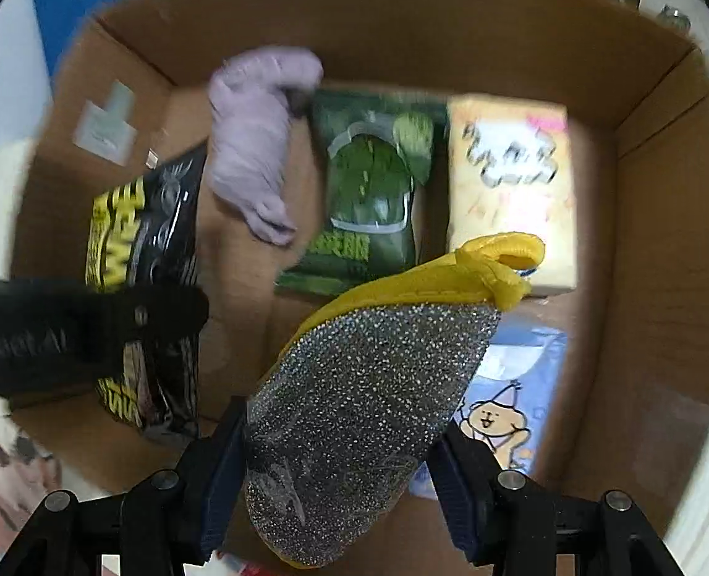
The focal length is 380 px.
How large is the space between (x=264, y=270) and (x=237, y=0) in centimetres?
15.3

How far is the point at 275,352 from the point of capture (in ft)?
0.713

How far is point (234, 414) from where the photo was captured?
0.104 m

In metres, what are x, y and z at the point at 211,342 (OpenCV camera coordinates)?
(-0.089, 0.033, 0.223)

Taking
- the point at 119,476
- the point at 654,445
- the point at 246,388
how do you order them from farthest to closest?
the point at 246,388, the point at 119,476, the point at 654,445

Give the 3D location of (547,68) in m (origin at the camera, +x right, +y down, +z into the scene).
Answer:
(0.099, -0.112, 0.152)

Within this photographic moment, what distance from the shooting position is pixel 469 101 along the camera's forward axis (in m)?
0.159

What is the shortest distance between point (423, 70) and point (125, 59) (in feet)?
0.611

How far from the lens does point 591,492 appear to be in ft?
0.496

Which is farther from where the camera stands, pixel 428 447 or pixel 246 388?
pixel 246 388

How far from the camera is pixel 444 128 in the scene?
7.12 inches

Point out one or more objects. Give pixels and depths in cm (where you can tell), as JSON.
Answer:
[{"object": "light blue tissue pack", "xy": [507, 408], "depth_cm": 16.5}, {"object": "yellow sponge", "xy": [365, 395], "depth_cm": 9.0}, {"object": "cat drawing", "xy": [12, 463]}]

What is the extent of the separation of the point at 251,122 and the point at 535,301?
0.175 m

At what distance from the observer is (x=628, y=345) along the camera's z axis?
158mm

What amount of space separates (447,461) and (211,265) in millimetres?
190

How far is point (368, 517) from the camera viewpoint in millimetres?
98

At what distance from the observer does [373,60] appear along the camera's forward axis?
18.5cm

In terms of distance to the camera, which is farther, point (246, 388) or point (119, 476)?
point (246, 388)
